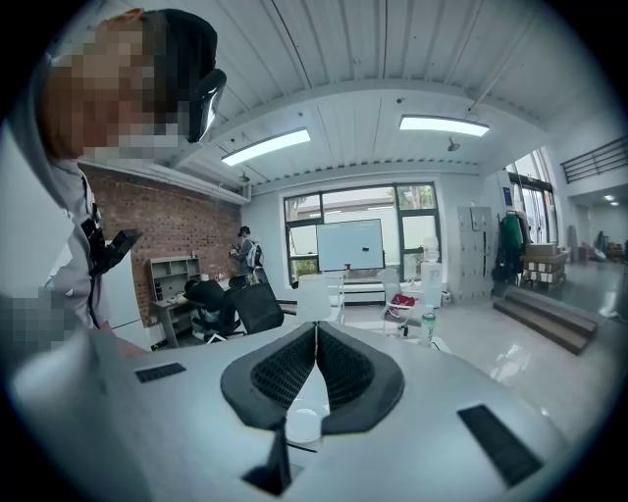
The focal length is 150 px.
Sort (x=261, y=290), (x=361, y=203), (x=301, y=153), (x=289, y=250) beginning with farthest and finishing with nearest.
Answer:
(x=289, y=250)
(x=361, y=203)
(x=301, y=153)
(x=261, y=290)

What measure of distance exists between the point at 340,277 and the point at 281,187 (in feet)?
7.551

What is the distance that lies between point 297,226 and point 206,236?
6.402 ft

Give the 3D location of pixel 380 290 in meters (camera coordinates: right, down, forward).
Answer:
(1.221, 0.735, 2.607)

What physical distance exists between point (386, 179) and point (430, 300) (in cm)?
245.2

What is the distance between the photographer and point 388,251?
2923 millimetres

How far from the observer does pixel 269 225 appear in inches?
132.35

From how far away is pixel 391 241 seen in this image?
9.517 ft

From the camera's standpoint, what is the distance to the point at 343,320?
2.247 metres

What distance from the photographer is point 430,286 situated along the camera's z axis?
2163mm

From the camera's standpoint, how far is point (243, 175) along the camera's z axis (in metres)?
2.127

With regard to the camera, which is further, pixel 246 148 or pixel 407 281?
pixel 407 281

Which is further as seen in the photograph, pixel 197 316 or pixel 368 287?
pixel 368 287

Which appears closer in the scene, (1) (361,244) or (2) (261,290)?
(2) (261,290)

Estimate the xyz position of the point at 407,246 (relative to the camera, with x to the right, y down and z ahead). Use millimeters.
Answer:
(1937, -103, 2818)

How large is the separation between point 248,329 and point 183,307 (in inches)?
66.78

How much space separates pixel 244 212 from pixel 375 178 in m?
3.110

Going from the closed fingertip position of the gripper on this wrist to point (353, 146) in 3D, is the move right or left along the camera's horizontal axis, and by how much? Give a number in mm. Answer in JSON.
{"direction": "right", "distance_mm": 622}

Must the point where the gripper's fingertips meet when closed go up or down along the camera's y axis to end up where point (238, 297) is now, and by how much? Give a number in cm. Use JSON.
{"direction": "down", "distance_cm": 31.8}

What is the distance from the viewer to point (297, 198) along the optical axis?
338.4 centimetres

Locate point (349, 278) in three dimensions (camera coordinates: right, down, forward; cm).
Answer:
(74.5, 58.7, 310.3)

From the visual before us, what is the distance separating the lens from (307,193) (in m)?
3.316

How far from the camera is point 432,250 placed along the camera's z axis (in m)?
2.147

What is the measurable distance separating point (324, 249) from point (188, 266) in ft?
7.778

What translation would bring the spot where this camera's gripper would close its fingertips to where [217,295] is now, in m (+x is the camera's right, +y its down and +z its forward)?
(-1.222, 0.503, 1.535)

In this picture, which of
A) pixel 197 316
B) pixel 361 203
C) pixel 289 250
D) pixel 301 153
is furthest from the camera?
pixel 289 250

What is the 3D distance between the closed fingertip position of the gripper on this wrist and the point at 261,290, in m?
1.385
